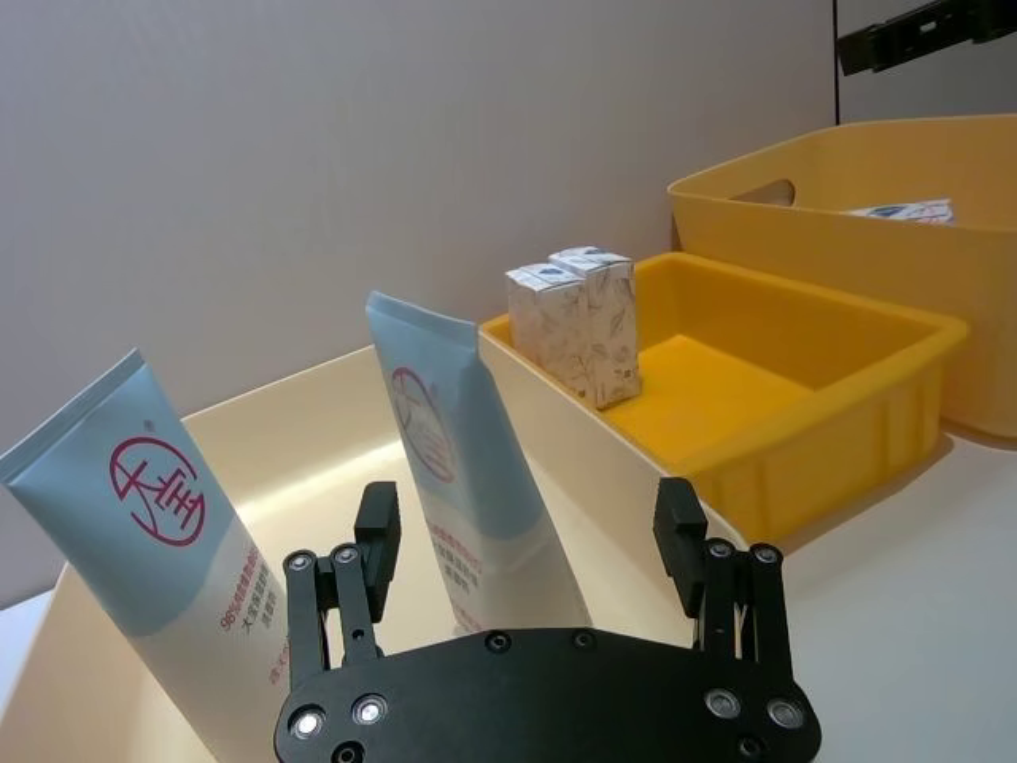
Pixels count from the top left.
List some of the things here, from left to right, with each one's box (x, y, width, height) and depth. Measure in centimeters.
blue white squeeze tube: [0, 351, 289, 412]; 18.1 cm
cream plastic bin: [0, 339, 691, 424]; 44.3 cm
blue white squeeze tube: [367, 292, 223, 339]; 18.0 cm
small patterned box: [505, 264, 88, 135]; 38.5 cm
small patterned box: [550, 246, 92, 163]; 40.0 cm
yellow plastic bin: [591, 253, 375, 287]; 39.5 cm
yellow plastic bin: [669, 116, 348, 321]; 37.3 cm
white plastic packet: [849, 199, 106, 25]; 34.0 cm

